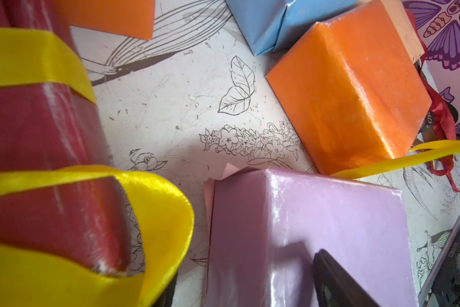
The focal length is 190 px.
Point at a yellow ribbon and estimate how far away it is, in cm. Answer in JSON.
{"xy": [29, 56], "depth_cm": 6.4}
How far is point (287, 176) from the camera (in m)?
0.10
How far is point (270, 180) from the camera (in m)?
0.09
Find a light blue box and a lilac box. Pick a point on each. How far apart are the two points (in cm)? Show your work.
Light blue box: at (275, 14), depth: about 16.4 cm
Lilac box: at (284, 214), depth: about 9.2 cm
Offset across the image: about 14.1 cm
Depth offset = 16.4 - 9.2 = 7.2 cm
Straight-line distance = sqrt(offset across the image^2 + depth offset^2) = sqrt(14.1^2 + 7.2^2) = 15.8 cm
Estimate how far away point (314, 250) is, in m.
0.10
